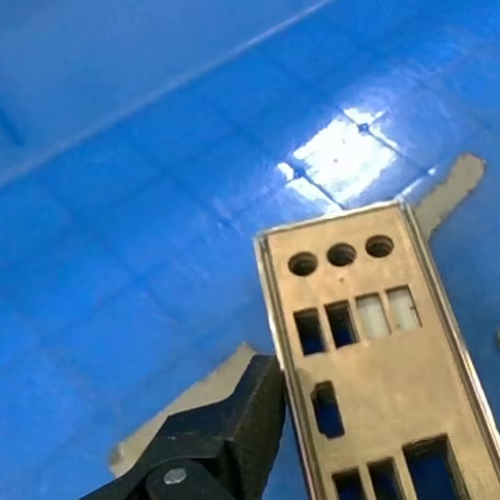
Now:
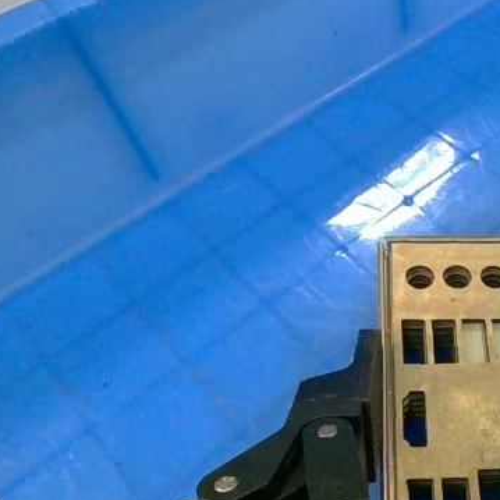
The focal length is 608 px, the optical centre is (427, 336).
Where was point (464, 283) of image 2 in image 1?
[350, 259]
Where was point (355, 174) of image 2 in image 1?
[242, 145]
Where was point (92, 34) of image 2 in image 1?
out of view
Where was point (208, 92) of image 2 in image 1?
[73, 50]
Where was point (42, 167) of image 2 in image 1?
out of view
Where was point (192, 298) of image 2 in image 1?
[57, 274]
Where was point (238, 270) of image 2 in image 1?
[109, 244]
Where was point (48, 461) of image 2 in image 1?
out of view
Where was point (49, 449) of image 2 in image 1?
out of view
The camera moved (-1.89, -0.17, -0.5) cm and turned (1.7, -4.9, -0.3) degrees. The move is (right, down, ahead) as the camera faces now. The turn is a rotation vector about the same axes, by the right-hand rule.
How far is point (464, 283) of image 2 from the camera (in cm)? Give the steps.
Match in image 1: (350, 259)
Lens distortion: small
Without the rotation = (350, 259) rotated by (-1.7, 4.9, 0.3) degrees = (403, 277)
Parallax in x = 403 - 464 = -61 px
Pixels from centre = 403 - 427 = -24 px
Depth = (focal length * move right - pixels from centre * move ahead) / parallax = (608 * (-1.89) - (-24) * (-0.5)) / (-61) = (-1149.12 - 12) / (-61) = -1161.12 / (-61) = 19.0 cm
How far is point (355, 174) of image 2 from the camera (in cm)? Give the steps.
Match in image 1: (242, 145)
Lens distortion: small
Without the rotation = (242, 145) rotated by (-1.7, 4.9, 0.3) degrees = (300, 168)
Parallax in x = 300 - 355 = -55 px
Pixels from centre = 300 - 427 = -127 px
Depth = (focal length * move right - pixels from centre * move ahead) / parallax = (608 * (-1.89) - (-127) * (-0.5)) / (-55) = (-1149.12 - 63.5) / (-55) = -1212.62 / (-55) = 22.0 cm
